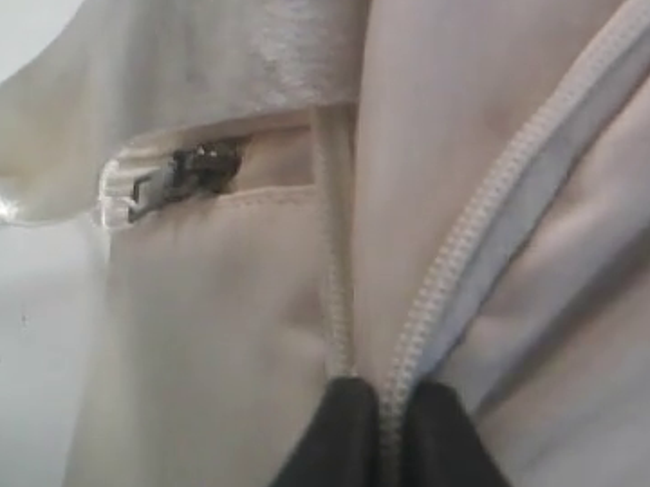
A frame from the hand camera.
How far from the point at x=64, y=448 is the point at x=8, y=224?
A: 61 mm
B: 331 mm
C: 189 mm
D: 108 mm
A
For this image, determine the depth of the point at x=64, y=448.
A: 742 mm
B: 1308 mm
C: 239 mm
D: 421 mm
C
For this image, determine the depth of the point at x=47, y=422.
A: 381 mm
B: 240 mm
B
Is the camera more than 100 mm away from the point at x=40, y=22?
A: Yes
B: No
A
